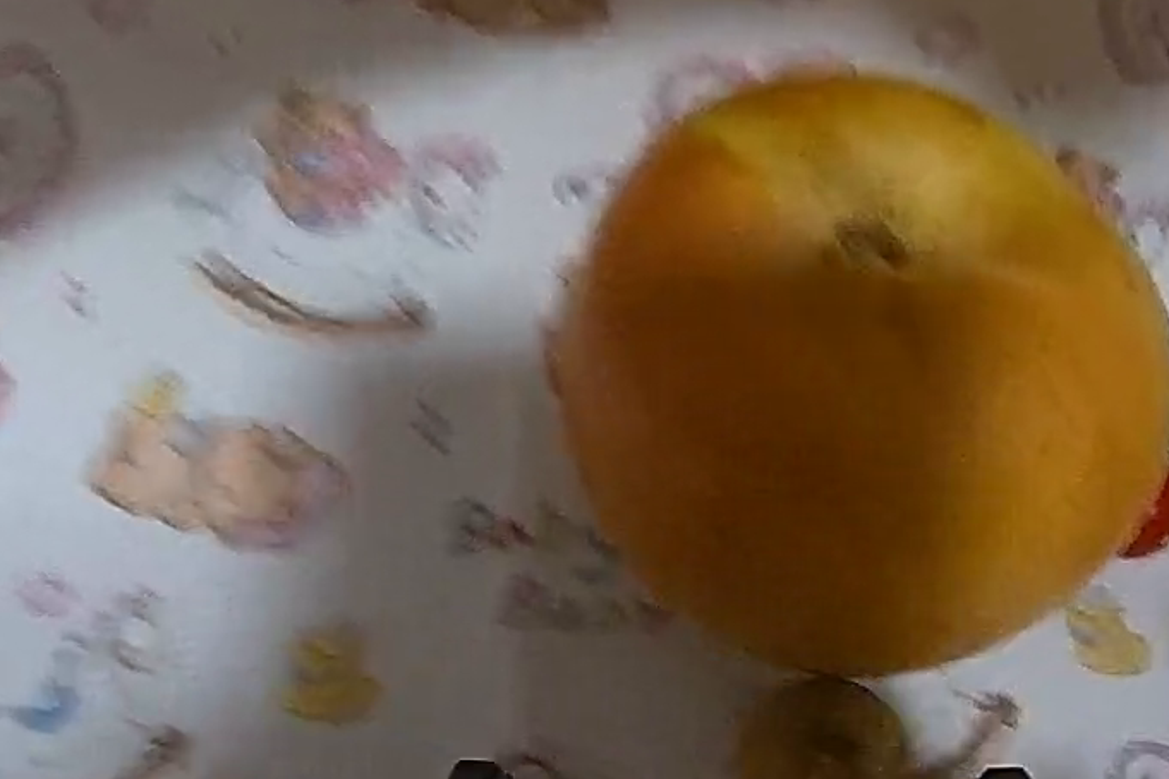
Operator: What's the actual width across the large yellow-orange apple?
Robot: 0.076 meters
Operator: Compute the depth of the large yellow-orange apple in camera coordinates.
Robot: 0.110 meters
